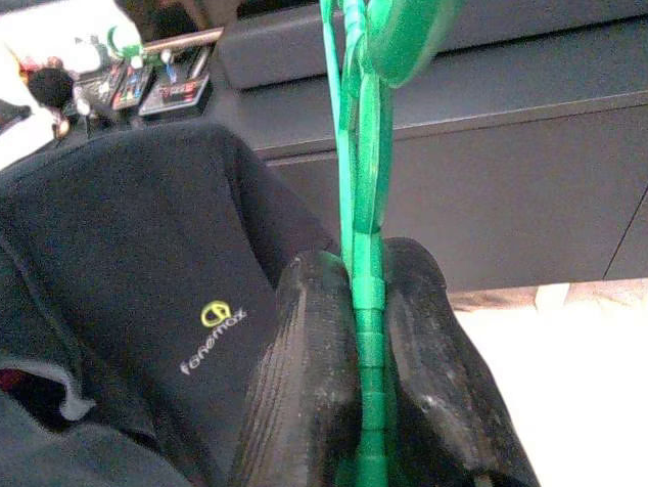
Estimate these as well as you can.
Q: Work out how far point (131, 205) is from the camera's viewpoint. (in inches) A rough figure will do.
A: 9
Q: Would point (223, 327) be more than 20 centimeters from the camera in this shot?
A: yes
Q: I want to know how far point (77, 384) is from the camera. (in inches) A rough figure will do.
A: 8
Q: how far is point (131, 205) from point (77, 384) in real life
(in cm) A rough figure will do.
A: 10
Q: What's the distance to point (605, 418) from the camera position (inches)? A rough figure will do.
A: 29
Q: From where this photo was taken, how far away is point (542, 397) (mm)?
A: 770
